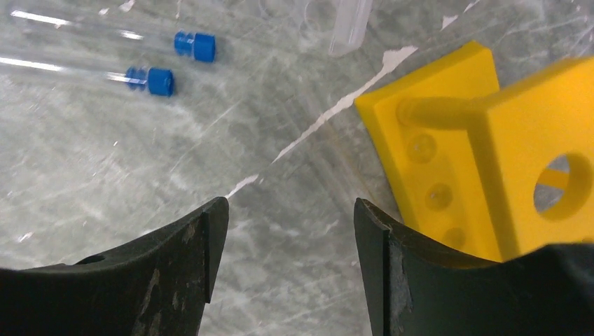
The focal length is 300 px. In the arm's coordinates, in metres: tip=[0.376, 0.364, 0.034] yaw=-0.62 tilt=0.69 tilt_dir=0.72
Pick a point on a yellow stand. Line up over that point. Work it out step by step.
Yellow stand: at (492, 146)
Where the gripper would land: (284, 190)
Gap right in the image ≈ 0.049 m
Gap up in the image ≈ 0.036 m
Image right, in the arm's axes = (cos(yaw), sin(yaw)) = (cos(-0.62), sin(-0.62)) = (0.814, -0.581)
Image up, in the arm's axes = (-sin(yaw), cos(yaw)) = (0.581, 0.814)
Move = gap right × image right + gap up × image up = 0.049 × (0.814, -0.581) + 0.036 × (0.581, 0.814) = (0.061, 0.001) m
Goal = tip + move = (0.376, 0.364) + (0.061, 0.001) = (0.437, 0.365) m
Distance to move = √(0.061² + 0.001²) = 0.061 m
Lined up before the move (within 0.02 m)? 0.061 ≥ 0.02, so no
